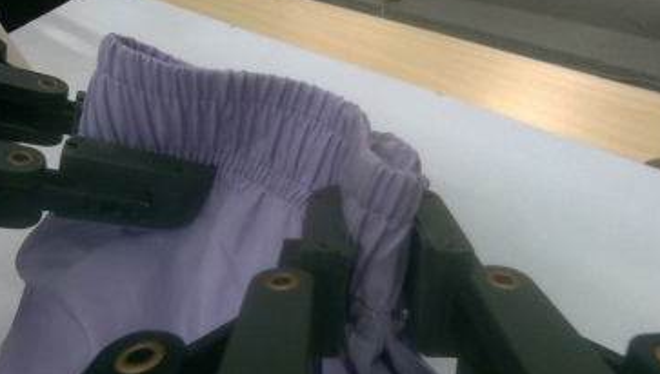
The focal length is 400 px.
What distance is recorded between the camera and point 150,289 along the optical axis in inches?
4.27

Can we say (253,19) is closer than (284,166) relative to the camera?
No

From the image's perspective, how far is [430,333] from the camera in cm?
7.7

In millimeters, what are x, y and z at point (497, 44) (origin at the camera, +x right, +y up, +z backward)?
(606, 516, -1421)

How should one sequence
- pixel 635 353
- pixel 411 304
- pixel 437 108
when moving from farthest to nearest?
1. pixel 437 108
2. pixel 411 304
3. pixel 635 353

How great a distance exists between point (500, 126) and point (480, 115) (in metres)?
0.015

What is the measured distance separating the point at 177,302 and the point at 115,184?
0.036 metres

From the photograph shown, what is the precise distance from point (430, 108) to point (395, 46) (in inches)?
4.34

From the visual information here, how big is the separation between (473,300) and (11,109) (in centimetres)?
13.8

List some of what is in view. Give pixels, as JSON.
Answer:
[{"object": "ruched band", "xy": [370, 247]}]

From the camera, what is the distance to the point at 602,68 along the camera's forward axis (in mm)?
1284

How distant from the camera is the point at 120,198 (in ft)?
0.310

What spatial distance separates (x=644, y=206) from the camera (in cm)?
20.2

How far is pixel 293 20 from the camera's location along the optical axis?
1.283 feet

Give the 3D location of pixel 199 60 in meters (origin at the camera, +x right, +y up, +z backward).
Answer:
(-0.108, 0.104, -0.329)

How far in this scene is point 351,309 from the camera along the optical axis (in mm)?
86

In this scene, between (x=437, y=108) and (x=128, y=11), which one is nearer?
(x=437, y=108)

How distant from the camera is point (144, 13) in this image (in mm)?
390
